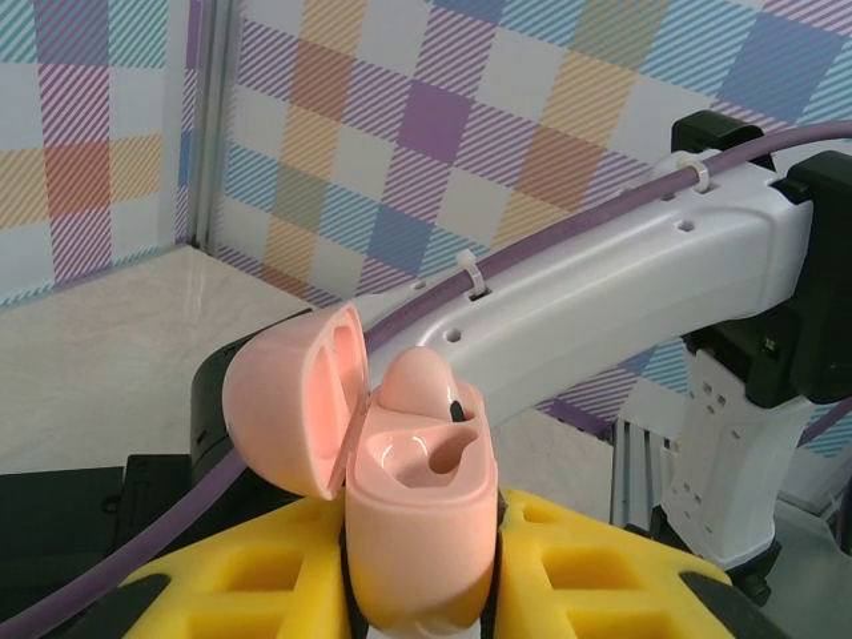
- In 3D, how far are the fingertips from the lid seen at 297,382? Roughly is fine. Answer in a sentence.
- The separation between the fingertips and the lid seen at 297,382 measures 0.04 m.
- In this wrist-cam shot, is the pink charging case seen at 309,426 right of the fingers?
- Nope
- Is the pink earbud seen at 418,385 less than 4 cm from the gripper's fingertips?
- Yep
